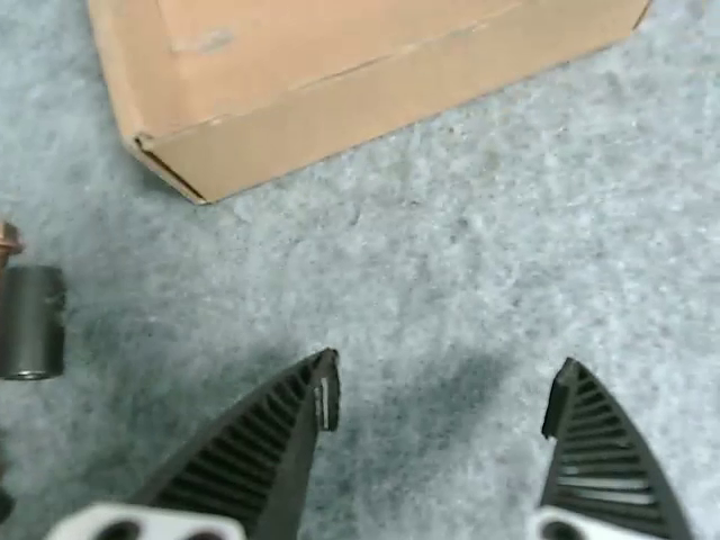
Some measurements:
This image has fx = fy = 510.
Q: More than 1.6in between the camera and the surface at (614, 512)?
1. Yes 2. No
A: 1
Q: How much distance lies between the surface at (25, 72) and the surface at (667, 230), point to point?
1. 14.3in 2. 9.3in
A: 2
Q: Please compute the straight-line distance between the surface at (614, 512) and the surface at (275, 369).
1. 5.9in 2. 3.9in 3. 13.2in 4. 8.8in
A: 2
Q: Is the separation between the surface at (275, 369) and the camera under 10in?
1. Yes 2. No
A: 1
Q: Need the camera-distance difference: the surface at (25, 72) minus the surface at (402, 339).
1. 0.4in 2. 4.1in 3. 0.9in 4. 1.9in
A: 4
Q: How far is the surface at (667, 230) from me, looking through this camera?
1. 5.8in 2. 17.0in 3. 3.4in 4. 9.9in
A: 1
